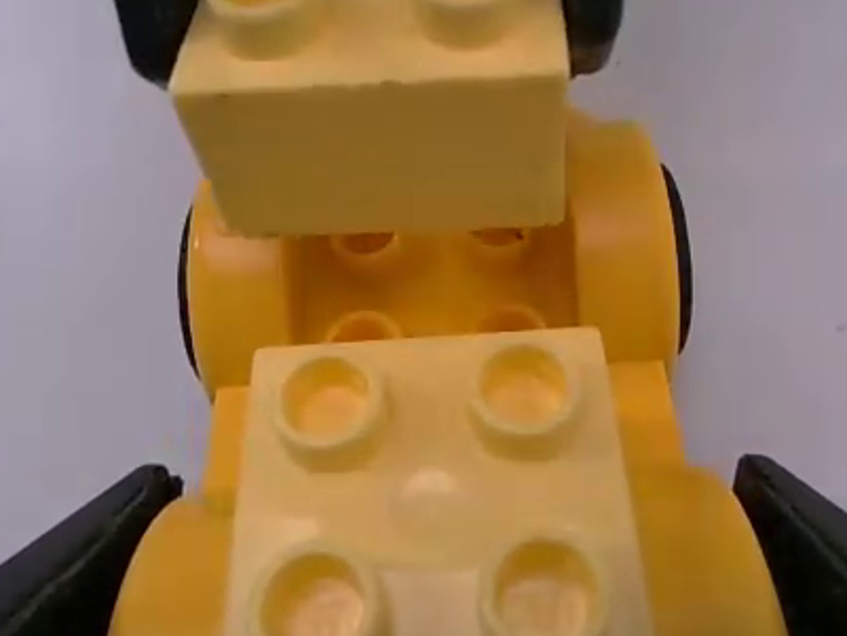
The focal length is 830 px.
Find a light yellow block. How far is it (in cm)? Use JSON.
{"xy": [436, 546], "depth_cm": 6.4}
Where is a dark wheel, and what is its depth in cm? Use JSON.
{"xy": [674, 197], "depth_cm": 10.4}
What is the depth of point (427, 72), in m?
0.067
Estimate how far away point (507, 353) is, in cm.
7.4
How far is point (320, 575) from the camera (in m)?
0.063
